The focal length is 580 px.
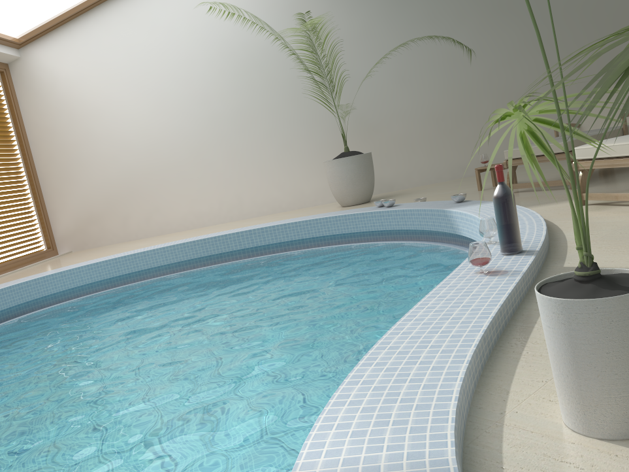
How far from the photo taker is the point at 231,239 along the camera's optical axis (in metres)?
6.55

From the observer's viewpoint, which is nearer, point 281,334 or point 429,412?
point 429,412

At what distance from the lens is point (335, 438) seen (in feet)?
4.37

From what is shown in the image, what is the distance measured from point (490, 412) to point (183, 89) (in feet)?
26.6

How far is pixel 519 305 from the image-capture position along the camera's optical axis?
226cm

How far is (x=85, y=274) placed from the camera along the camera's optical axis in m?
6.24

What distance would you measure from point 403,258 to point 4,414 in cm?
311

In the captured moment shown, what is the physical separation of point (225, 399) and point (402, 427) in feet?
4.73

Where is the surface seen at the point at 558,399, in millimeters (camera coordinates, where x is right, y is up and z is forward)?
(573, -384, 1347)

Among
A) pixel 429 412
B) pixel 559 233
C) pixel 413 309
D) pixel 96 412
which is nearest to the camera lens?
pixel 429 412

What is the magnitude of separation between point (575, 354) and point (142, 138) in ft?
27.8

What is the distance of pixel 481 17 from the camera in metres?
8.20

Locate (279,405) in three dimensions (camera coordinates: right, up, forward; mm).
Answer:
(-147, -708, 2415)

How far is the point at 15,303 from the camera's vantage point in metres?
5.74

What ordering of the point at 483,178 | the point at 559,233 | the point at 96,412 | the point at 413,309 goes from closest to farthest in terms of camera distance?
the point at 413,309, the point at 96,412, the point at 559,233, the point at 483,178

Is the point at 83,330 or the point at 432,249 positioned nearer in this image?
the point at 83,330

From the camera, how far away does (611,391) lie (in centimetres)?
122

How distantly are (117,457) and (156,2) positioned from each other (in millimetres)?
7809

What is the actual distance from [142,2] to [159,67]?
0.94 meters

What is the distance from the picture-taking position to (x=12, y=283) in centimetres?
583

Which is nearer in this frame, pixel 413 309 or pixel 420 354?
pixel 420 354

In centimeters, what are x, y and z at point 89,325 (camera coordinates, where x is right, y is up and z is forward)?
(-183, -73, 474)

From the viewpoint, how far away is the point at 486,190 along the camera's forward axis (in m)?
6.38
